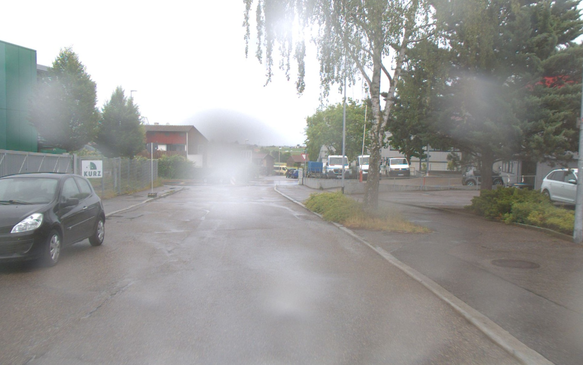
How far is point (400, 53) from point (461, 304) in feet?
34.9

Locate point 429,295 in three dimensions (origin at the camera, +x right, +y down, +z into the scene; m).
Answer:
(1.78, 1.39, 6.89)

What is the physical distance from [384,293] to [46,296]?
430 centimetres

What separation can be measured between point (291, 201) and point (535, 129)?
44.7 feet

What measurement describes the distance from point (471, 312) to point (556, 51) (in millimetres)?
11940

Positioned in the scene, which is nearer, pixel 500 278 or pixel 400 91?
pixel 500 278

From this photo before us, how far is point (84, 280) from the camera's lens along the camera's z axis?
763 centimetres

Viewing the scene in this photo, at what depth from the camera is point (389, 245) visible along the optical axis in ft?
36.0

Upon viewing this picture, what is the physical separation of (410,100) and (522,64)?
12.3 feet

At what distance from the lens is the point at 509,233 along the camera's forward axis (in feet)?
39.3

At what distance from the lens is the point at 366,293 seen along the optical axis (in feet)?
22.6

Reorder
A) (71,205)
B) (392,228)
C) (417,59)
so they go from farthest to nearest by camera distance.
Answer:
1. (417,59)
2. (392,228)
3. (71,205)

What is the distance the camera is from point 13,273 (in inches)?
320

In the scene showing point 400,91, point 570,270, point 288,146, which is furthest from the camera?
point 288,146

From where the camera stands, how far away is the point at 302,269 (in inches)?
335

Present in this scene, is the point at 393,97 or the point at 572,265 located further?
the point at 393,97

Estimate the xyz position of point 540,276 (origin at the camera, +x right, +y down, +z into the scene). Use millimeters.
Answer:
(3612, 1296, 7716)

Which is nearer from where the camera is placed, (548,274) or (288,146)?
(548,274)

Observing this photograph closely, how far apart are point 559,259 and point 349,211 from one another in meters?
7.45

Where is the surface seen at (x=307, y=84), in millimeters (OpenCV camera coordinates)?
(469, -2745, 15593)

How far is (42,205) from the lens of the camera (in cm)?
865

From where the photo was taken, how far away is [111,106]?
43971 mm

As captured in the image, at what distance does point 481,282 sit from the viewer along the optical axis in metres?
7.33
